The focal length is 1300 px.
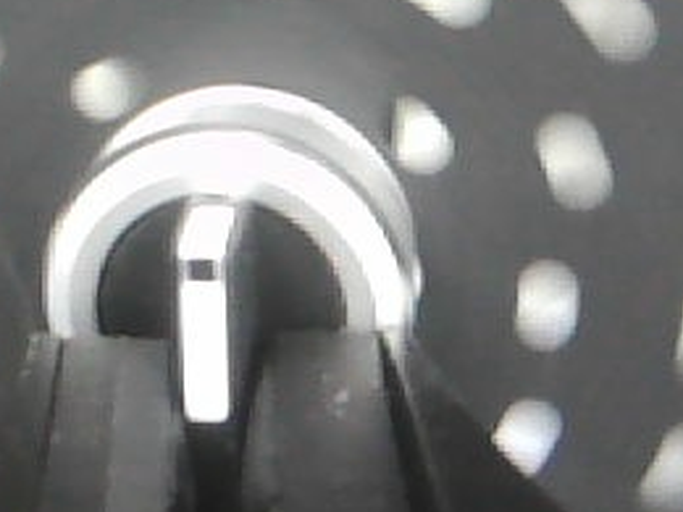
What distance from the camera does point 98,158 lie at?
12.4cm

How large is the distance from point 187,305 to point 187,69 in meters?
0.032

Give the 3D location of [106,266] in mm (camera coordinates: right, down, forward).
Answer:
(-22, 1, 121)

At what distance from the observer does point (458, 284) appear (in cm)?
13.7

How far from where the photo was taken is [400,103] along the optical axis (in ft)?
0.428

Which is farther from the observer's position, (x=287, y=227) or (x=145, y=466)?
(x=287, y=227)

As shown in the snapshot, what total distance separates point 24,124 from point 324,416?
0.052 m

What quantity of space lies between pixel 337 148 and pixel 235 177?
1.2cm

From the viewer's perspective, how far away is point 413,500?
0.091 metres

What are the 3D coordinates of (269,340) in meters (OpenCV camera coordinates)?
(-0.006, 0.007, 0.111)

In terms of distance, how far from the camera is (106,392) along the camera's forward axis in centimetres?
10.1

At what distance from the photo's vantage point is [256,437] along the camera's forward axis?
0.101 m

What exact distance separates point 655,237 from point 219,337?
0.049 m

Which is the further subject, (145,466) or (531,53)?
(531,53)

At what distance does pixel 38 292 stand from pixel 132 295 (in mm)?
23

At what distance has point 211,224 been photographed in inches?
4.53

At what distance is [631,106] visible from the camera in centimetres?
12.8

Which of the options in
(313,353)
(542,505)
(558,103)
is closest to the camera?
(542,505)

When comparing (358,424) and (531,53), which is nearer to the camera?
(358,424)

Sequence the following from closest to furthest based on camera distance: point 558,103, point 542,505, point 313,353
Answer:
point 542,505 < point 313,353 < point 558,103

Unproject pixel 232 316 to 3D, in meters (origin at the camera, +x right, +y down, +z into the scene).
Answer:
(-0.009, 0.005, 0.110)

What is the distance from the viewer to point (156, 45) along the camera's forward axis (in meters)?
0.130
